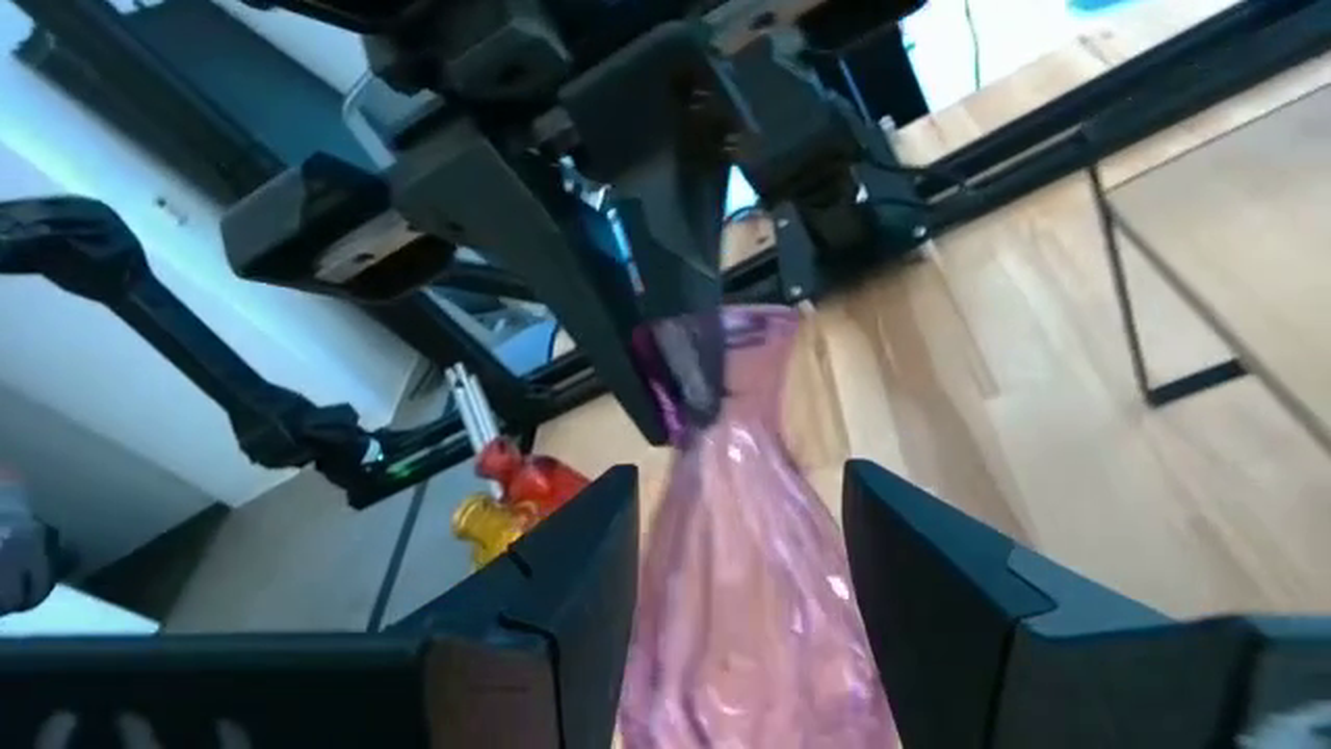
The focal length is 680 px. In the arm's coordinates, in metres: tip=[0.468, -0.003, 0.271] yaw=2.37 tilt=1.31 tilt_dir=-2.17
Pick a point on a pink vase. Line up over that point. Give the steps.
Pink vase: pixel (751, 675)
Spot straight below the gripper: (842, 602)
Gap right in the image ≈ -0.023 m
Gap up in the image ≈ -0.007 m
Image right, in the arm's axes = (cos(yaw), sin(yaw)) = (cos(2.37), sin(2.37)) = (-0.717, 0.697)
Image up, in the arm's axes = (-sin(yaw), cos(yaw)) = (-0.697, -0.717)
Move = gap right * image right + gap up * image up = -0.023 * (-0.717, 0.697) + (-0.007) * (-0.697, -0.717) = (0.021, -0.011) m
Goal = tip + move = (0.468, -0.003) + (0.021, -0.011) = (0.489, -0.014) m
Length of the move = sqrt(0.021^2 + (-0.011)^2) = 0.024 m
Lined up before the move (within 0.02 m)? 0.024 >= 0.02, so no
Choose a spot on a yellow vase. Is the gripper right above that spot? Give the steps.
Yellow vase: pixel (487, 527)
Spot straight below the gripper: (842, 602)
Gap right in the image ≈ -0.256 m
Gap up in the image ≈ 0.206 m
Image right, in the arm's axes = (cos(yaw), sin(yaw)) = (cos(2.37), sin(2.37)) = (-0.717, 0.697)
Image up, in the arm's axes = (-sin(yaw), cos(yaw)) = (-0.697, -0.717)
Move = gap right * image right + gap up * image up = -0.256 * (-0.717, 0.697) + 0.206 * (-0.697, -0.717) = (0.040, -0.326) m
Goal = tip + move = (0.468, -0.003) + (0.040, -0.326) = (0.508, -0.329) m
Length of the move = sqrt(0.040^2 + (-0.326)^2) = 0.328 m
Lined up (within 0.02 m)? 0.328 >= 0.02, so no
